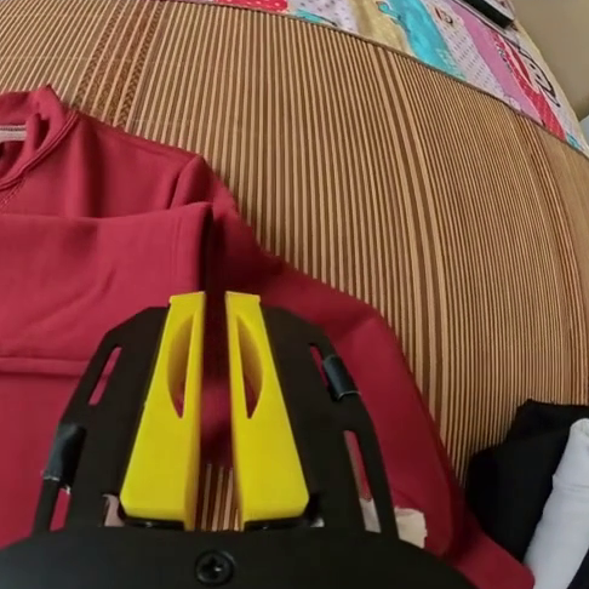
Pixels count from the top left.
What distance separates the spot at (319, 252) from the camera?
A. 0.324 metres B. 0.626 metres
A. 0.324 metres
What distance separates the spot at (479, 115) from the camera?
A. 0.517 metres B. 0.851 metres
A. 0.517 metres
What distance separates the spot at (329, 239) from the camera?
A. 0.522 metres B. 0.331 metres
B. 0.331 metres
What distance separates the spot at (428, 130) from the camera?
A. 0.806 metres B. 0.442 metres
B. 0.442 metres
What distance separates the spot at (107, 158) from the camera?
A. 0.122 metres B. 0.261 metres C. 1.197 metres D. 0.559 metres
B. 0.261 metres
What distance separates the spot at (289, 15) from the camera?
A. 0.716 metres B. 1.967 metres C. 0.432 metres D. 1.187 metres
C. 0.432 metres
